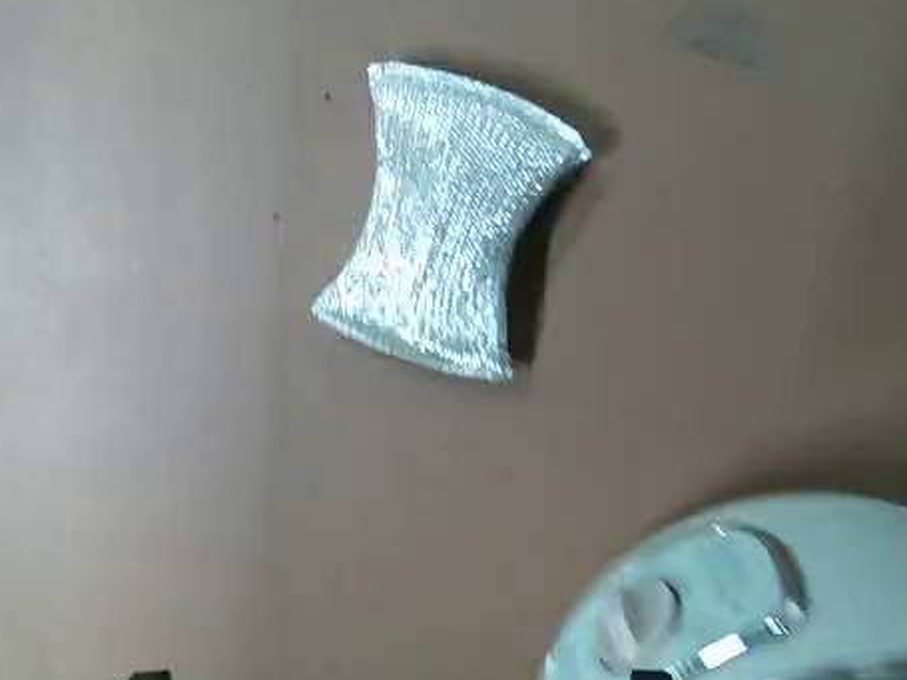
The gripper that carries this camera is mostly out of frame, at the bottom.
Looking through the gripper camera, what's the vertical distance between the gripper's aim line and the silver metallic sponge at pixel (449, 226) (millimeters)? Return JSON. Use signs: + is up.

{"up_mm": 111}

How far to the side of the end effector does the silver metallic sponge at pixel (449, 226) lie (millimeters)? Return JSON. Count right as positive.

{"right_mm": 7}

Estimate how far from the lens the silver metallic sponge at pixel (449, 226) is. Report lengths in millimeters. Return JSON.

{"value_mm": 331}

